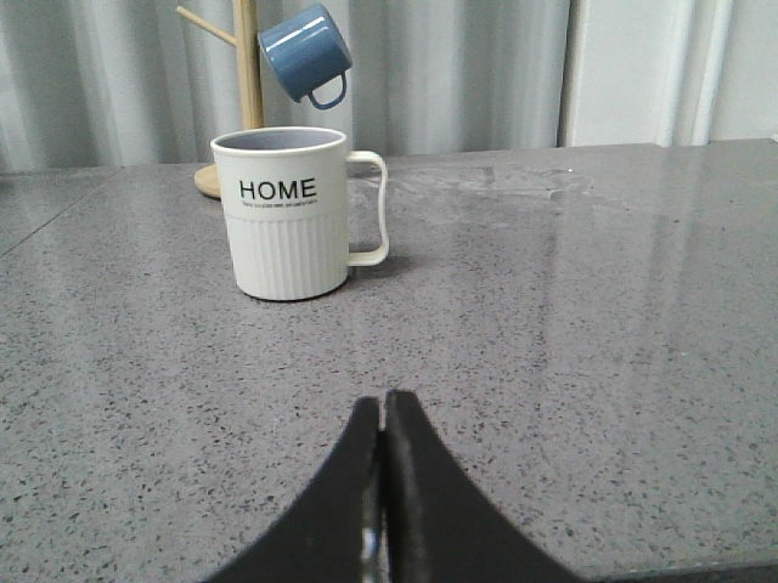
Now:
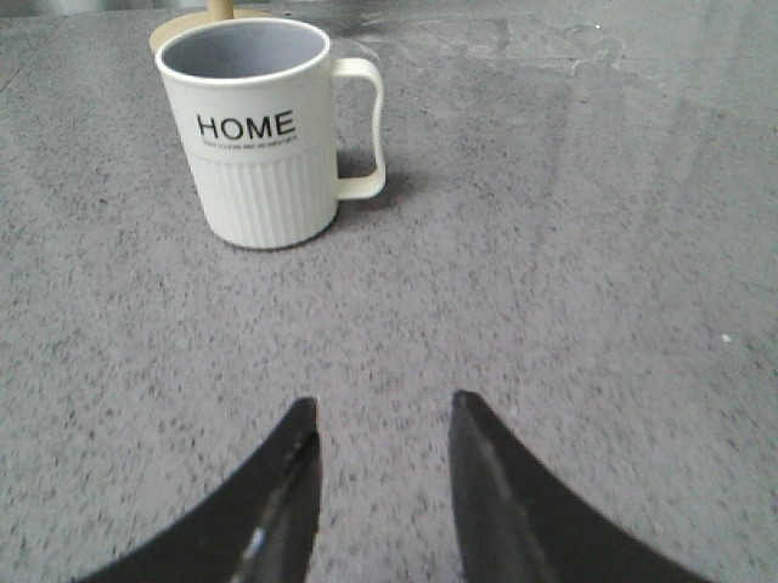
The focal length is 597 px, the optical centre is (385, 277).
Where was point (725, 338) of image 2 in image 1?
[683, 353]
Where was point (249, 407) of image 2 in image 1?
[267, 397]
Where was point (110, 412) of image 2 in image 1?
[145, 401]
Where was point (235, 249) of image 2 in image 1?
[259, 301]
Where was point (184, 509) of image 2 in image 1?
[206, 462]
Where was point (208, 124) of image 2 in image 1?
[248, 187]
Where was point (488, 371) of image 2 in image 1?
[475, 374]
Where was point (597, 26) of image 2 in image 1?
[570, 170]
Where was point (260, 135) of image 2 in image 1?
[288, 196]
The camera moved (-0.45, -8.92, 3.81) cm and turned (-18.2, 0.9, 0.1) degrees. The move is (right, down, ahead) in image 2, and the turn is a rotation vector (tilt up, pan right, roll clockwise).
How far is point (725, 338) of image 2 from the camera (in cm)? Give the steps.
In image 1: (683, 353)
Lens distortion: small
Corrected for the turn = (683, 353) rotated by (18.2, -0.9, -0.1) degrees = (674, 161)
Parallax in y = 161 - 338 = -177 px
Pixels from centre = 161 - 277 = -116 px
Depth = (focal length × move down - pixels from centre × move ahead) / parallax = (597 × (-8.92) - (-116) × 3.81) / (-177) = (-5325.24 - (-441.96)) / (-177) = -4883.28 / (-177) = 27.6 cm
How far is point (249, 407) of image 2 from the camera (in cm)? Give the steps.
In image 1: (267, 397)
Lens distortion: small
Corrected for the turn = (267, 397) rotated by (18.2, -0.9, -0.1) degrees = (259, 206)
Parallax in y = 206 - 407 = -201 px
Pixels from centre = 206 - 277 = -71 px
Depth = (focal length × move down - pixels from centre × move ahead) / parallax = (597 × (-8.92) - (-71) × 3.81) / (-201) = (-5325.24 - (-270.51)) / (-201) = -5054.73 / (-201) = 25.1 cm
